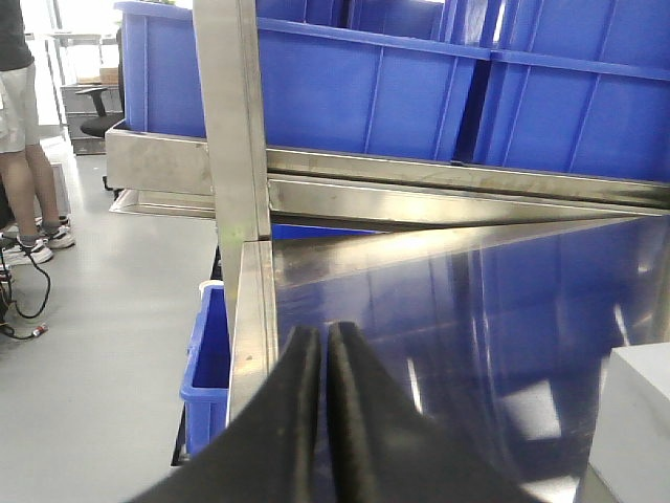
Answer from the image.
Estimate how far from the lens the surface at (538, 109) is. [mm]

Depth: 719 millimetres.

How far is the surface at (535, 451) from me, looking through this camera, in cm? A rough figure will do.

Somewhere near 31 centimetres.

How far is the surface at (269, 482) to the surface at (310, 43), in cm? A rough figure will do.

roughly 65 centimetres

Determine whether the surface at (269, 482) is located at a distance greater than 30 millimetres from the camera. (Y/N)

Y

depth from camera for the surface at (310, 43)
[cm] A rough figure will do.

It's roughly 66 centimetres from the lens.

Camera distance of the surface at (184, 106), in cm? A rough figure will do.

It's 67 centimetres away.

